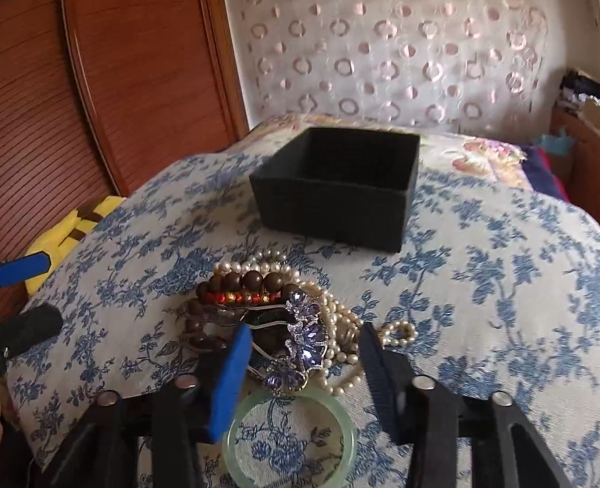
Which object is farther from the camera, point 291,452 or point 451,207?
point 451,207

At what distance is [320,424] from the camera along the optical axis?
124 millimetres

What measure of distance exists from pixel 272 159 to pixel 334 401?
0.203 m

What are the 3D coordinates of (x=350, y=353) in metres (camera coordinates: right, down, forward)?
(0.030, 0.065, 0.152)

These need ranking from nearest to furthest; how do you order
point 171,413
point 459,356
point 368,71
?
point 171,413 → point 459,356 → point 368,71

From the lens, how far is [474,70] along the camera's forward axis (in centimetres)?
132.6

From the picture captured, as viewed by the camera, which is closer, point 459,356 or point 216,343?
point 459,356

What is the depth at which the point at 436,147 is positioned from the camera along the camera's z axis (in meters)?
1.036

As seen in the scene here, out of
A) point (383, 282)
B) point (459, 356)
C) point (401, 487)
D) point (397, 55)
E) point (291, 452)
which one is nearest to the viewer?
point (401, 487)

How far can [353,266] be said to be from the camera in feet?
0.681

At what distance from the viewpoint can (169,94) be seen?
0.916 metres

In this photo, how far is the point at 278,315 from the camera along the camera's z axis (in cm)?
15.8

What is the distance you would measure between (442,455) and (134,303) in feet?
0.811

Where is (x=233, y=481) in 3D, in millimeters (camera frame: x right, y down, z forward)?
(-36, 124, 102)

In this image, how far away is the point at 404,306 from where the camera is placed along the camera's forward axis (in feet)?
0.568

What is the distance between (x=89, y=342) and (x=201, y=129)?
1.171 meters

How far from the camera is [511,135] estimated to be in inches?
57.28

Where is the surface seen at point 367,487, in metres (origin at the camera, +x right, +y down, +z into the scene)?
(0.033, 0.119, 0.092)

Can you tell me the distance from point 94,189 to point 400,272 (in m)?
0.964

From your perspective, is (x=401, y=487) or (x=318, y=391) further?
(x=318, y=391)

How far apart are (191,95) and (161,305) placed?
1.144 m

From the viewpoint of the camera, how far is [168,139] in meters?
0.976

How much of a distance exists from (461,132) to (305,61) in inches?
50.38
